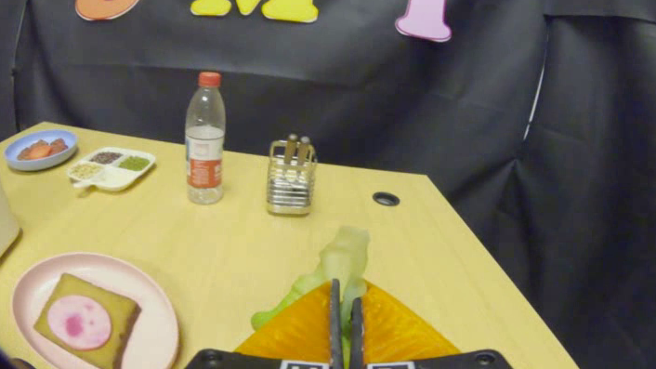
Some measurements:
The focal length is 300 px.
Which is the closer of the two, the spot at pixel <472, 222> or the spot at pixel <111, 114>? -> spot at pixel <111, 114>
hey which is further back, the spot at pixel <436, 309> or the spot at pixel <250, 60> -> spot at pixel <250, 60>
Can you tell how far the spot at pixel <367, 319> is from the camera (mm)? Leave out the unit. -> 109
